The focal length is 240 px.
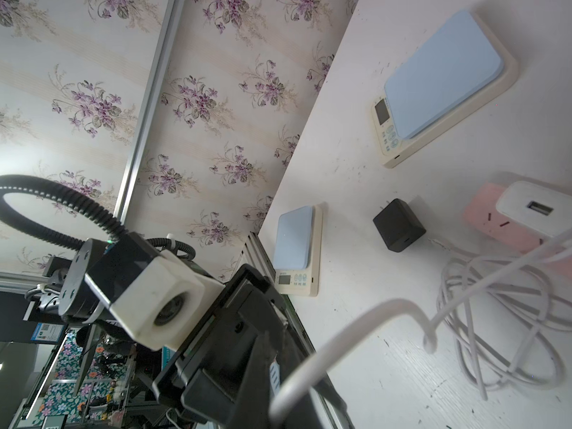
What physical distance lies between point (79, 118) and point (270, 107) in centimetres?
47.6

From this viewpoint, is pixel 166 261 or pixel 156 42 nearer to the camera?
pixel 166 261

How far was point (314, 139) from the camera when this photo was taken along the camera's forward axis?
61.8cm

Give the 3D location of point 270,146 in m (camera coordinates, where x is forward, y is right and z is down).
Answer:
(0.742, -0.048, -0.197)

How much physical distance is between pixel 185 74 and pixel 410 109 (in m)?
0.525

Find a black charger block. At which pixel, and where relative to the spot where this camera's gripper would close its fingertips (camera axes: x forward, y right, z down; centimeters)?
(397, 224), offset (23.4, 15.2, -3.7)

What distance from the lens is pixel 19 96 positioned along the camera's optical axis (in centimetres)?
48.1

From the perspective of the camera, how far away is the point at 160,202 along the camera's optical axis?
67.8 cm

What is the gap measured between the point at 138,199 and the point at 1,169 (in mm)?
280

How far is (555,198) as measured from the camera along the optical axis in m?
0.170

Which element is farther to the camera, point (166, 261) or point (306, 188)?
point (306, 188)

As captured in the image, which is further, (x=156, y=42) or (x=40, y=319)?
(x=156, y=42)

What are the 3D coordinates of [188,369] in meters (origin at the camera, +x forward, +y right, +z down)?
(0.154, -0.064, 0.095)

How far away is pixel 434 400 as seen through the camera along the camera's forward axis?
0.883 ft

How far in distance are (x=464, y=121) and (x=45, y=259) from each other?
962mm

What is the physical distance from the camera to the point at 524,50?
284 millimetres

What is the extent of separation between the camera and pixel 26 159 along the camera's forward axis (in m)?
0.523

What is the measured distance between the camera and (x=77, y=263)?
0.201 meters
